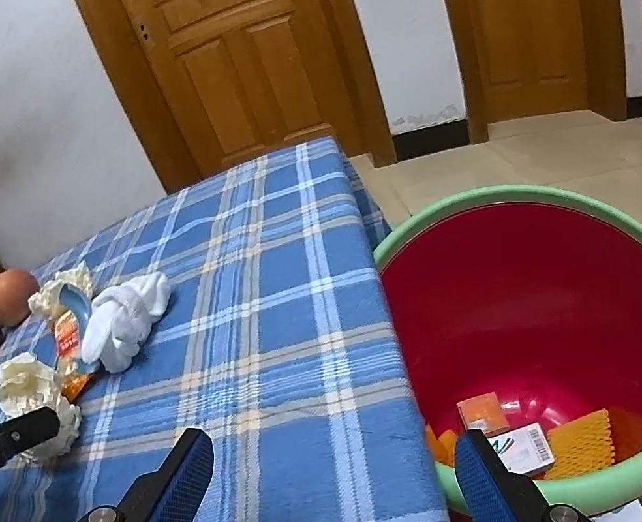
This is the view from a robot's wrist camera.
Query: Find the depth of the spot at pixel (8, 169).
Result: That's 4.7 feet.
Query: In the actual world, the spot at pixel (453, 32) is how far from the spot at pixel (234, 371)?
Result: roughly 5.4 feet
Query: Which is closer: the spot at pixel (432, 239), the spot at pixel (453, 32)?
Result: The spot at pixel (432, 239).
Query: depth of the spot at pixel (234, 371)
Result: The camera is 0.7 feet from the spot at pixel (234, 371).
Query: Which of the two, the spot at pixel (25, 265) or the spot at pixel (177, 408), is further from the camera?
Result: That would be the spot at pixel (25, 265).
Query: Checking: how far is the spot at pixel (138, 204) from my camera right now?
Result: Somewhere near 5.5 feet.
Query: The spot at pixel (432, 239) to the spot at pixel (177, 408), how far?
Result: Just about 0.7 feet.
